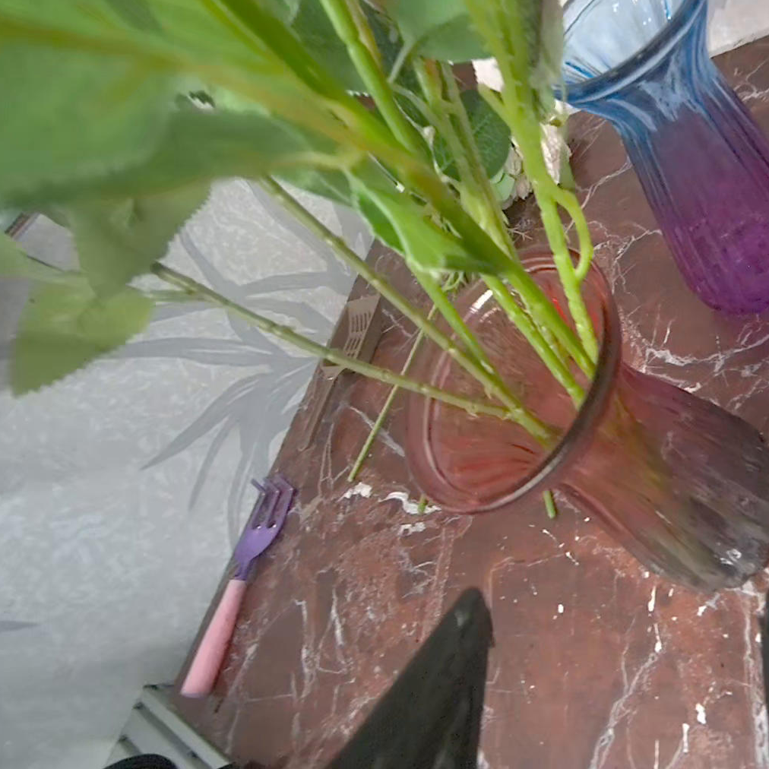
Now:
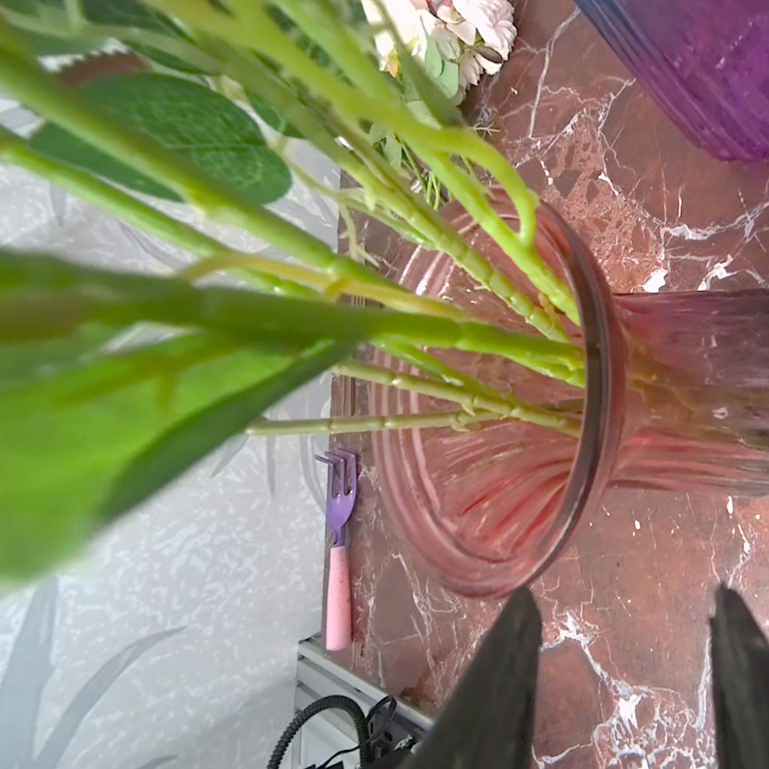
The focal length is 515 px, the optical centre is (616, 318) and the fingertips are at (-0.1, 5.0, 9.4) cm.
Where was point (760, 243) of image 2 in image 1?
[725, 379]
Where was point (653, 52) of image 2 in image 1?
[678, 214]
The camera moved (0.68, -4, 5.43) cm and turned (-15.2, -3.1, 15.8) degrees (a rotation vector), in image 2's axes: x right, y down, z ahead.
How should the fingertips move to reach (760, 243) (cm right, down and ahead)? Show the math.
In image 1: (725, 379)
Lens distortion: small, but non-square pixels can throw off triangulation
Depth ≈ 31.9 cm
Right of the camera ≈ 8.9 cm
Down from the camera ≈ -4.3 cm
From the fingertips = (right, down, depth) − fingertips = (8.9, -4.3, 31.9) − (-0.1, 5.0, 9.4) = (9.0, -9.3, 22.5) cm
Would the fingertips close on that exact spot? no
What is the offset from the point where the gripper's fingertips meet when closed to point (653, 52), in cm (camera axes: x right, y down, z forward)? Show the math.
In image 1: (678, 214)
Lens distortion: small, but non-square pixels can throw off triangulation
Depth ≈ 23.6 cm
Right of the camera ≈ 1.7 cm
Down from the camera ≈ -11.4 cm
From the fingertips = (right, down, depth) − fingertips = (1.7, -11.4, 23.6) − (-0.1, 5.0, 9.4) = (1.8, -16.4, 14.2) cm
Would the fingertips close on that exact spot? no
